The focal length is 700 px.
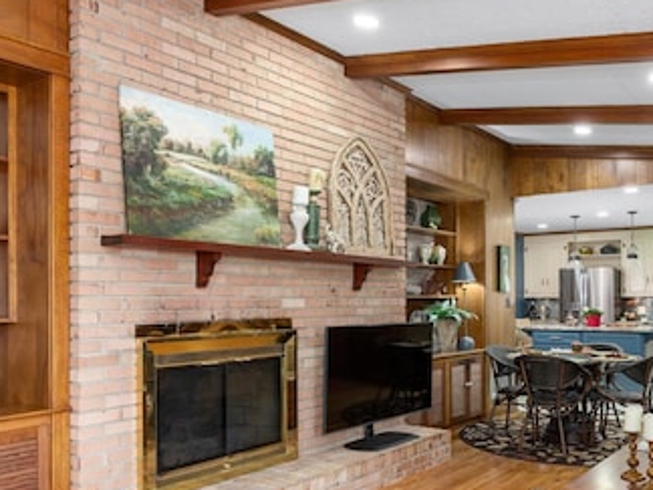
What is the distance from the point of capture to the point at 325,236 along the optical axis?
14.9 ft

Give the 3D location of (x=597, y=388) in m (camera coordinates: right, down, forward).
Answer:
(2.24, 1.18, 5.42)

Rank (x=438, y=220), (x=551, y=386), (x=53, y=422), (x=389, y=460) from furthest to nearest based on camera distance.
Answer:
(x=438, y=220)
(x=551, y=386)
(x=389, y=460)
(x=53, y=422)

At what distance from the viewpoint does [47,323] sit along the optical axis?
3.30 meters

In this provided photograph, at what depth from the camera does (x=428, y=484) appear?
4.35 m

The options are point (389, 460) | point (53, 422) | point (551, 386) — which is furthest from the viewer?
point (551, 386)

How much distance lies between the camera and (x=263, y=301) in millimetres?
4192

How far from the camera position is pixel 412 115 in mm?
5793

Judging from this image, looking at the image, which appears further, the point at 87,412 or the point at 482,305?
the point at 482,305

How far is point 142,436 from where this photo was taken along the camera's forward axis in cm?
346

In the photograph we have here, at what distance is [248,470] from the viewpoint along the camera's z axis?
154 inches

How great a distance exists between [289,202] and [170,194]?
914 mm

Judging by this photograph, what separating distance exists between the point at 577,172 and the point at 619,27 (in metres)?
3.56

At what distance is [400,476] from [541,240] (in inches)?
312

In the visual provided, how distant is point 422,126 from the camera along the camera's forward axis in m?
5.94

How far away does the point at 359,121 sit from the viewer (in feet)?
16.5

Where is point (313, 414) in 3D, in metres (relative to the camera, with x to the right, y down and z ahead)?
(-0.07, 1.08, 4.41)

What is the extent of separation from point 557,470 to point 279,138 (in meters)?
2.92

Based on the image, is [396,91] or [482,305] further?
[482,305]

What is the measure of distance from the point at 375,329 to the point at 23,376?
7.00 feet

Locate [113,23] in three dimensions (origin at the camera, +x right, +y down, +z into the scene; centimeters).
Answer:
(-96, -102, 356)

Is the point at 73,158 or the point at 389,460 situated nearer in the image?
the point at 73,158

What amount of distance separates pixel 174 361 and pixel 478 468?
7.73ft
